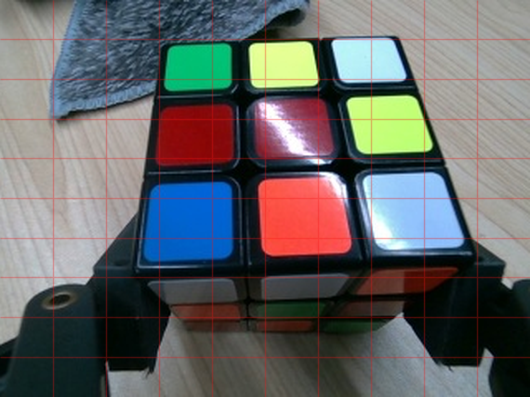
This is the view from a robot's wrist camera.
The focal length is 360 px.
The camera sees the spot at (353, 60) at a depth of 8 centimetres.
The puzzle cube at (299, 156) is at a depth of 7 centimetres.
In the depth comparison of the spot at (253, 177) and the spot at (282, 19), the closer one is the spot at (253, 177).
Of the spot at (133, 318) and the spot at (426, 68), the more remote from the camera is the spot at (426, 68).
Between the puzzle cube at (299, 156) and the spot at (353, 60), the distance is 3 centimetres.
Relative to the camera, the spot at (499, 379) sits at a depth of 7 centimetres.
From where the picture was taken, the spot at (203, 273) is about 6 centimetres away.
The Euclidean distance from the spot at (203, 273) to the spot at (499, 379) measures 6 centimetres.
